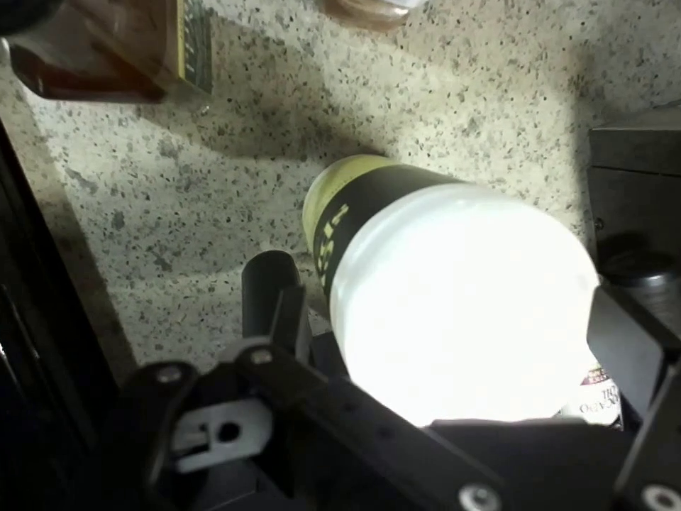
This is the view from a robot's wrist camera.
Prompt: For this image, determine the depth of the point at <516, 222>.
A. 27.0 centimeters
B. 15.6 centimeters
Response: B.

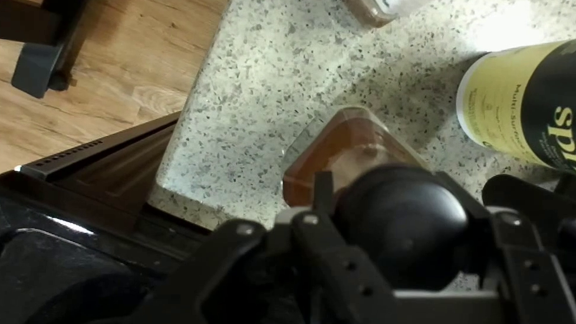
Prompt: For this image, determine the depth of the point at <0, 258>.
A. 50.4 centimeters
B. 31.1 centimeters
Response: B.

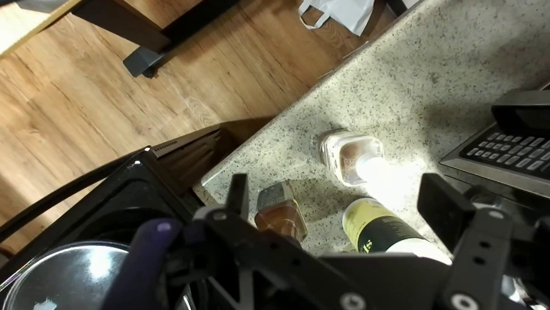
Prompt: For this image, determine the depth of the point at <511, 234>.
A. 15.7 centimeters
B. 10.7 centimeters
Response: B.

